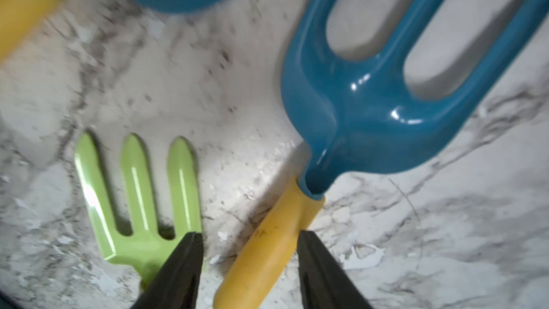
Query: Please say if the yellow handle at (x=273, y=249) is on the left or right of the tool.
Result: right
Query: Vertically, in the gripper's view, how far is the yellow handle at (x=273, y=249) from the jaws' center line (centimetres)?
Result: down 1.1
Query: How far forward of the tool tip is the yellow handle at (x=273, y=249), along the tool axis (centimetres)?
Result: 0.7
